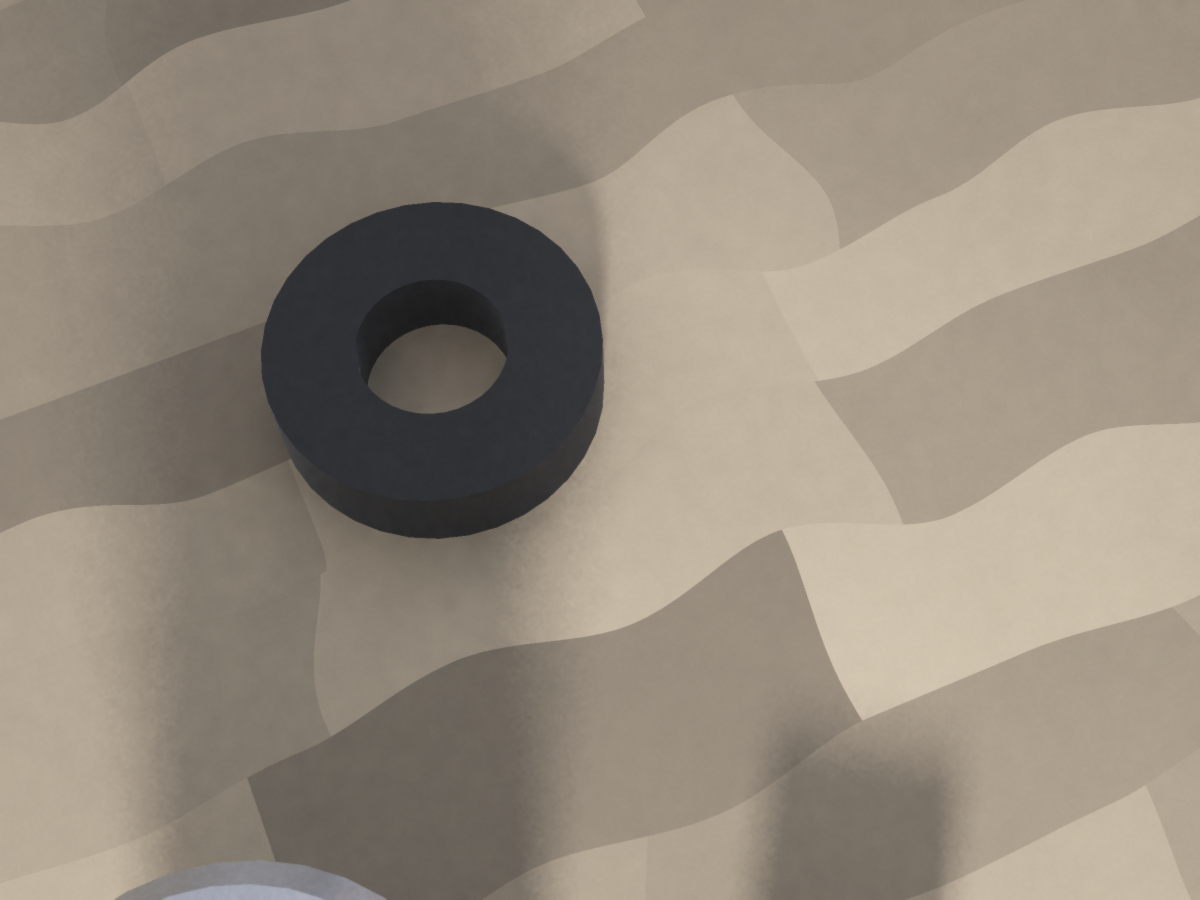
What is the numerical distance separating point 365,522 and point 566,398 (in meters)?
0.050

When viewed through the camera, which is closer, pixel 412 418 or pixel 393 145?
pixel 412 418

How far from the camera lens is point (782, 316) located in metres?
0.407

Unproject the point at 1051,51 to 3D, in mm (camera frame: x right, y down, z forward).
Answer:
(107, -95, 437)

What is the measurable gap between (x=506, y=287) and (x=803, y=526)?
0.263 feet

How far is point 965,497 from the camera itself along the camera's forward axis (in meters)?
0.386

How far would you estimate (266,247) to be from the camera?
417 mm

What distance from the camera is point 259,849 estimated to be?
35.6 cm

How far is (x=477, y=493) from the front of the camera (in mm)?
368

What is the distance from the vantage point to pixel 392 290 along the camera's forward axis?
0.389 m

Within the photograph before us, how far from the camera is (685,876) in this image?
0.352 m

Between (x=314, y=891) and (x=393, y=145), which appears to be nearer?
(x=314, y=891)

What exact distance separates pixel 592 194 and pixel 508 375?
6.3 centimetres

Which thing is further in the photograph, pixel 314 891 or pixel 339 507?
pixel 339 507

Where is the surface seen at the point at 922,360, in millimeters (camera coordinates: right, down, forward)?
(70, -20, 401)

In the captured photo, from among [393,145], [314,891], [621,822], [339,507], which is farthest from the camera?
[393,145]

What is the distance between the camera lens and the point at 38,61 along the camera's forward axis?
44.1 cm

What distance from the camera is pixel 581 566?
38.1cm

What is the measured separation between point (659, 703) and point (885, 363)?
0.302 feet

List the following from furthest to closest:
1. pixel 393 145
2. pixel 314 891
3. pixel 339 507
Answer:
pixel 393 145 → pixel 339 507 → pixel 314 891

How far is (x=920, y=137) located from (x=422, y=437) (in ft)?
0.464

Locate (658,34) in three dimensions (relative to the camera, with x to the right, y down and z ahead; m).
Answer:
(0.014, -0.100, 0.441)
